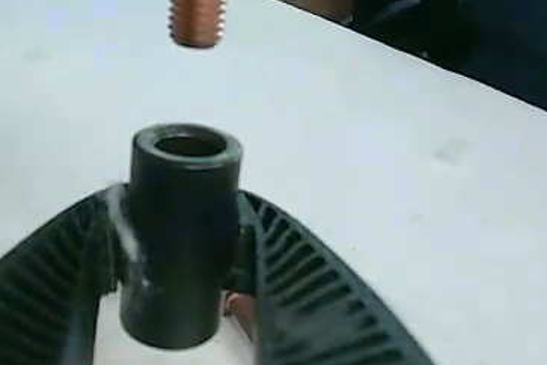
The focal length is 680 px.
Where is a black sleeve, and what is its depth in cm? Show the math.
Position in the image: (183, 231)
Edge pixels: (174, 124), (174, 349)
Apparent size = 349 - 124 = 225 px
True size ~ 4.1 cm
Depth = focal length * true size / apparent size = 680 * 4.1 / 225 = 12.4 cm
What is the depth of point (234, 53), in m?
0.449
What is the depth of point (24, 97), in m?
0.375
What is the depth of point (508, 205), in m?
0.354
